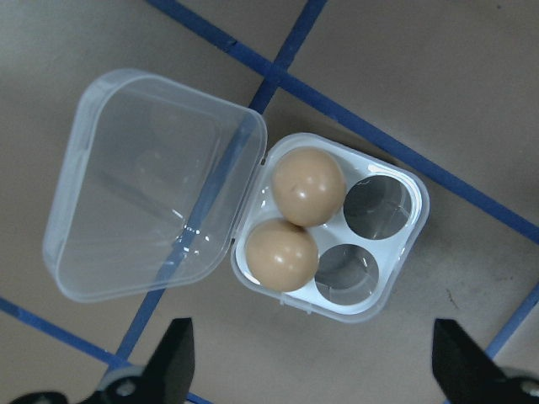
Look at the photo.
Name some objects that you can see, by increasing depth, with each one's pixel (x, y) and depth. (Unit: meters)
brown egg: [308, 183]; 0.203 m
brown egg: [280, 254]; 0.213 m
clear plastic egg container: [364, 248]; 0.244 m

